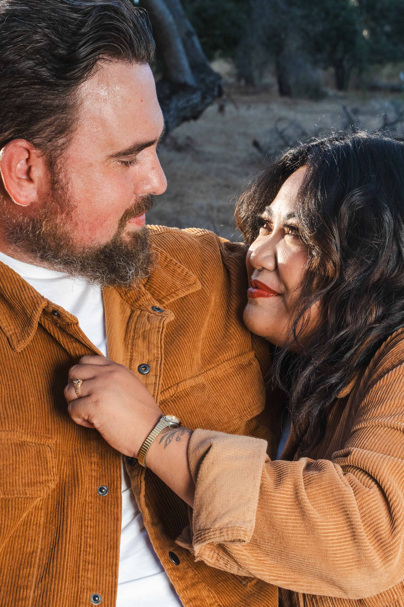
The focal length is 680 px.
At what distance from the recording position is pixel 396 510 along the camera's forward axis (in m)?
1.53

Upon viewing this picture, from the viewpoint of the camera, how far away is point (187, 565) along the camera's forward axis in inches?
74.3

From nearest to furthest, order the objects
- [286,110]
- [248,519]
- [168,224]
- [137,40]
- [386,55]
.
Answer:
[248,519]
[137,40]
[168,224]
[286,110]
[386,55]

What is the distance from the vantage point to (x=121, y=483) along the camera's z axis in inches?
74.3

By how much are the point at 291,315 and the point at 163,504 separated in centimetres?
69

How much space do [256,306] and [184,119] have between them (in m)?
5.70

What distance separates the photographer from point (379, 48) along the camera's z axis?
65.1ft

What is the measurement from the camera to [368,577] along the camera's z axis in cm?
155

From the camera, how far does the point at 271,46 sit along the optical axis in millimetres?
16378

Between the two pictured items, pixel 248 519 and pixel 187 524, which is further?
pixel 187 524

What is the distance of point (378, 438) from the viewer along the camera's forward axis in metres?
1.64

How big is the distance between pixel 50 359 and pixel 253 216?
965 mm

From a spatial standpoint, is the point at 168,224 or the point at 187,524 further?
the point at 168,224

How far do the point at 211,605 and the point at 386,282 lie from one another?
1.06m

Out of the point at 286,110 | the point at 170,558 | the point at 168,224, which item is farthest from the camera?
the point at 286,110

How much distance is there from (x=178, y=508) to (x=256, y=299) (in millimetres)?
692

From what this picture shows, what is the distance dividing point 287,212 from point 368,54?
62.6ft

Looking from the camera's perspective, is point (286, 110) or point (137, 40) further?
point (286, 110)

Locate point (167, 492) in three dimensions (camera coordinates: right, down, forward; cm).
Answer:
(-10, 56, 201)

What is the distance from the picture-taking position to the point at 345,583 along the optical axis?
1570mm

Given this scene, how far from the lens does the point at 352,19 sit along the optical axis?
60.8 ft

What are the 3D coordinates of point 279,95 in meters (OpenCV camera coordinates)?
(2.02, -5.40, 17.74)

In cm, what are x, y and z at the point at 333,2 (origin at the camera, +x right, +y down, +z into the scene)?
(346, -787, 1794)
